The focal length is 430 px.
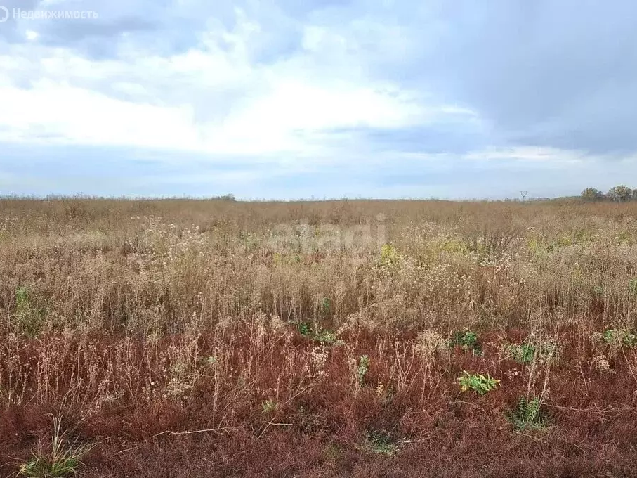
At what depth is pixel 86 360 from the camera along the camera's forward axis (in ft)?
13.0

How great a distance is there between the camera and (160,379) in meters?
3.70

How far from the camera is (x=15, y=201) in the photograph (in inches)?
851

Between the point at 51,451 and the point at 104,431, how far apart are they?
1.06 ft

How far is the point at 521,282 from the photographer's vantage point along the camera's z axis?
19.7ft

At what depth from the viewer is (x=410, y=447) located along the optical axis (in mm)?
2914

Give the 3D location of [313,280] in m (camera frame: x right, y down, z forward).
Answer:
(-0.07, 0.56, 5.89)

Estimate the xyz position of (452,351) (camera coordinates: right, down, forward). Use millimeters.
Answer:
(1367, 1143, 4345)

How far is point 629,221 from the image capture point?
14.8 metres

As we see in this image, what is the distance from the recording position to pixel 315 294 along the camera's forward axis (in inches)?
217

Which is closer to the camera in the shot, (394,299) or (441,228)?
(394,299)

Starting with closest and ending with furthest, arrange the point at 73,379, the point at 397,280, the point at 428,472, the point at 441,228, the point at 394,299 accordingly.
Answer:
1. the point at 428,472
2. the point at 73,379
3. the point at 394,299
4. the point at 397,280
5. the point at 441,228

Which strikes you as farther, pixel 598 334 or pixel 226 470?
pixel 598 334

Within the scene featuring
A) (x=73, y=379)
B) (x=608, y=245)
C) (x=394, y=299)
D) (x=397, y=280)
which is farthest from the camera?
(x=608, y=245)

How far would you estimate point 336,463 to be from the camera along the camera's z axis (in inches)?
110

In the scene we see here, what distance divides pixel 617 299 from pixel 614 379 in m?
2.09

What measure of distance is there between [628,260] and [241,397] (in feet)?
23.3

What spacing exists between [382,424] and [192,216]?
14407mm

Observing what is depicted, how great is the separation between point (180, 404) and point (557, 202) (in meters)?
26.8

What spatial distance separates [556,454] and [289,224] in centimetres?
1283

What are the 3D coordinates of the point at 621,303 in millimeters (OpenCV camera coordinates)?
(3795, 807, 5300)

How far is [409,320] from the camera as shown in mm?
5016

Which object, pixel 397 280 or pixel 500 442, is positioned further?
pixel 397 280
